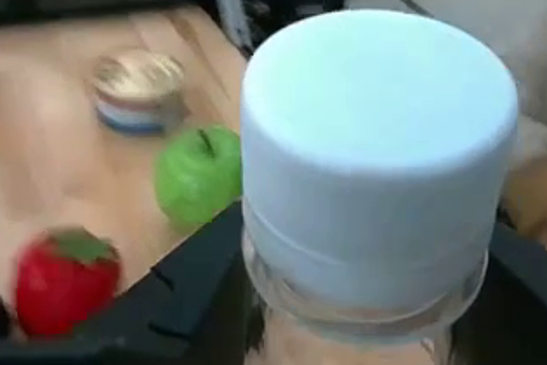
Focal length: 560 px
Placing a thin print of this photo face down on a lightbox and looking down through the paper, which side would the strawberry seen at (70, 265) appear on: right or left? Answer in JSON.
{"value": "right"}
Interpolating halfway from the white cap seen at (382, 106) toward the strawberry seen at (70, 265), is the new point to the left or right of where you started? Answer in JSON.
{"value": "left"}
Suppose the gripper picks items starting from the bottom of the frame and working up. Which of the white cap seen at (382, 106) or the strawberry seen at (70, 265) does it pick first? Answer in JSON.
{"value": "the strawberry"}
